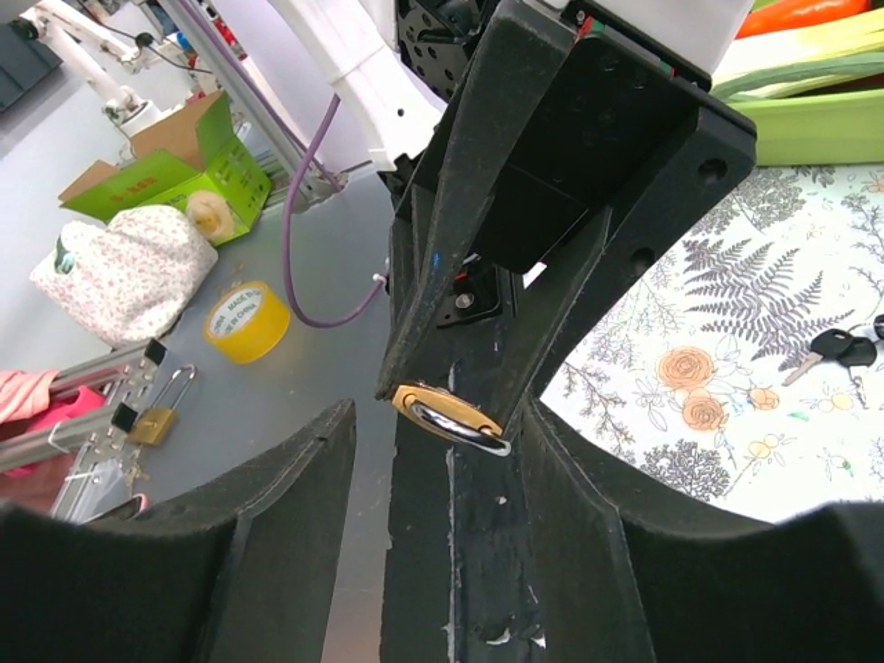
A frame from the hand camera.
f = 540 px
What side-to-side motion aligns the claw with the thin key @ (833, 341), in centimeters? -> 26.5 cm right
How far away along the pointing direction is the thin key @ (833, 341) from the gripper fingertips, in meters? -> approx. 0.152 m
